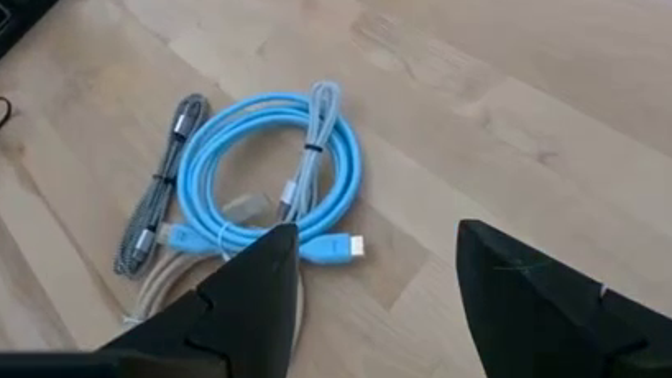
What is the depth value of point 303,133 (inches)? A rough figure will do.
about 17 in
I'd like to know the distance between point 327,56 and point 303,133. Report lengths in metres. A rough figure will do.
about 0.08 m
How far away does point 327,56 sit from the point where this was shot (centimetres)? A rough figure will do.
about 45 cm
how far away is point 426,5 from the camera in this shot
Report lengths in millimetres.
about 439 mm
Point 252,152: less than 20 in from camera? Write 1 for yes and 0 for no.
1
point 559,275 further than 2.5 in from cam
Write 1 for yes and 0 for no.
1
